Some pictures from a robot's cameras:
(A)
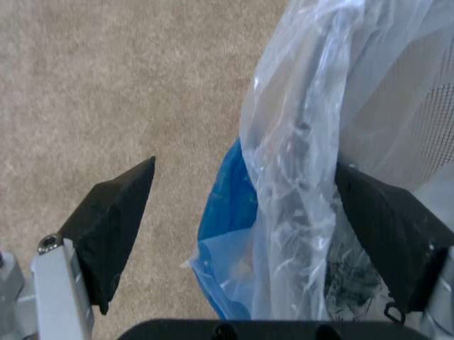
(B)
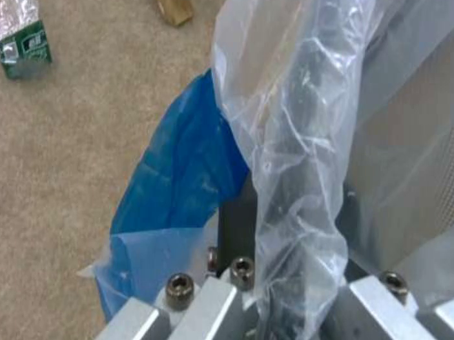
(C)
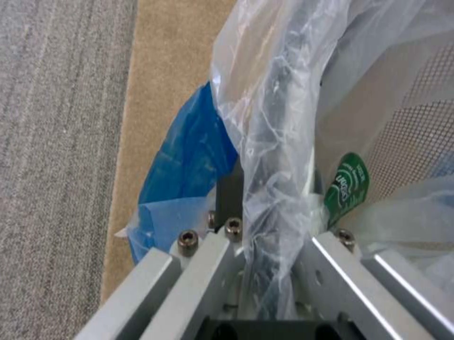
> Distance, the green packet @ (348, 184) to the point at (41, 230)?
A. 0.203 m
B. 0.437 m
B
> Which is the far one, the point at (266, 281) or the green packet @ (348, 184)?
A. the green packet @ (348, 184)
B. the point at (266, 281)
A
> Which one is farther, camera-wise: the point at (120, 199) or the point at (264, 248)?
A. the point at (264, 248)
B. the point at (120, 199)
B
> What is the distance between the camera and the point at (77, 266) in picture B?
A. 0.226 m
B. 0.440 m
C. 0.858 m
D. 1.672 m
B
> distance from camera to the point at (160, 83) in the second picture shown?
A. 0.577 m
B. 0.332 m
A
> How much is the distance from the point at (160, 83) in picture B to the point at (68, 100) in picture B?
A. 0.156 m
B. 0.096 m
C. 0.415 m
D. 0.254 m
A
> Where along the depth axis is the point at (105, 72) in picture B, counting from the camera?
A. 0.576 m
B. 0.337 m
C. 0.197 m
A
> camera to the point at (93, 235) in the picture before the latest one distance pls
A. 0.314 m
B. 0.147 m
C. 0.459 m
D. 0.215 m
C
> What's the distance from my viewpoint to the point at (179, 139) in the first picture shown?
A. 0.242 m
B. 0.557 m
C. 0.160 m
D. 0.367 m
D
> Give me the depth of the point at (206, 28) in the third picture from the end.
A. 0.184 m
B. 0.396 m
B
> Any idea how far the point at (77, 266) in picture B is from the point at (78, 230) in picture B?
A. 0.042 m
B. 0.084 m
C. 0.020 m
A
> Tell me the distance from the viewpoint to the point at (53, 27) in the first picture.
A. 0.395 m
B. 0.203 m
A
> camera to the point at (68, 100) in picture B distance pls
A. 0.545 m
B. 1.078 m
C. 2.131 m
A
